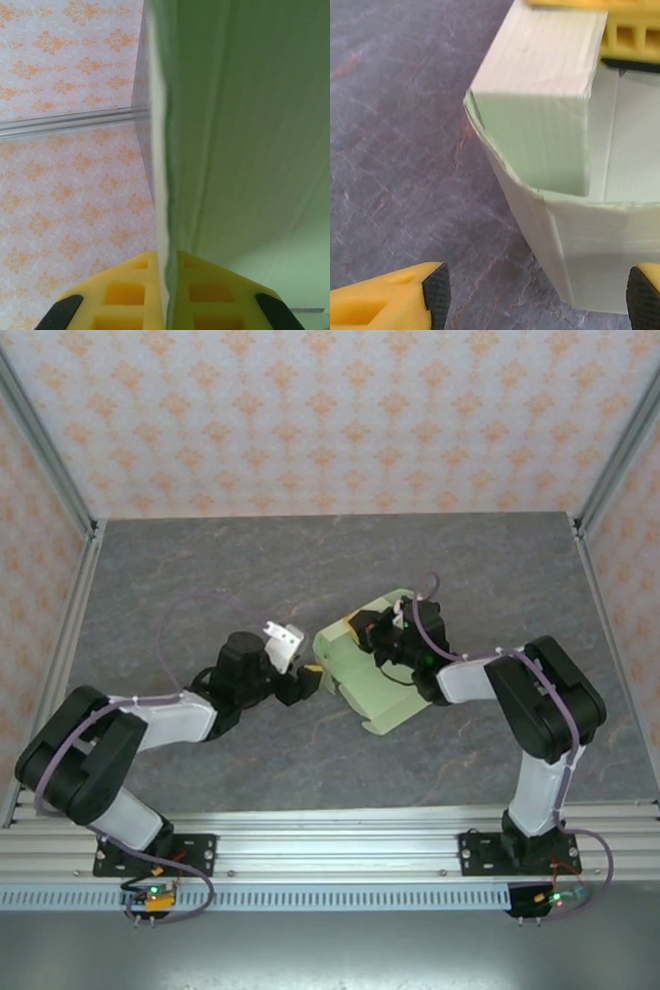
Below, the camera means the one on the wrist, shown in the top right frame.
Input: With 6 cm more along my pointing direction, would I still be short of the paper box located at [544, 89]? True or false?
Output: false
